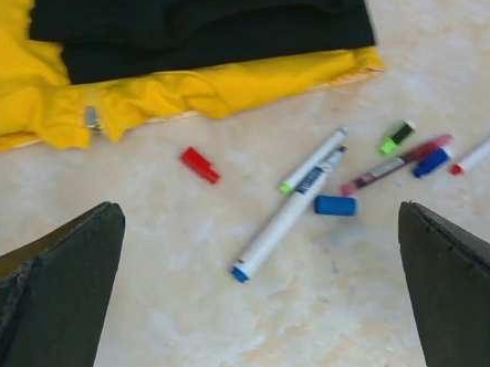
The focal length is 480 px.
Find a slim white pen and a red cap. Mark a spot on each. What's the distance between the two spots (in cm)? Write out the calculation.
Slim white pen: at (301, 198), depth ≈ 37.0 cm
Red cap: at (194, 159), depth ≈ 36.6 cm
Offset in the image plane ≈ 8.8 cm
Depth offset = 37.0 - 36.6 = 0.4 cm
Straight-line distance = √(offset in the image plane² + depth offset²) = √(8.8² + 0.4²) = 8.8 cm
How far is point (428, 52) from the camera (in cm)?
45.1
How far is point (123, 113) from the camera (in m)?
0.355
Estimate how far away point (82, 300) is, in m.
0.117
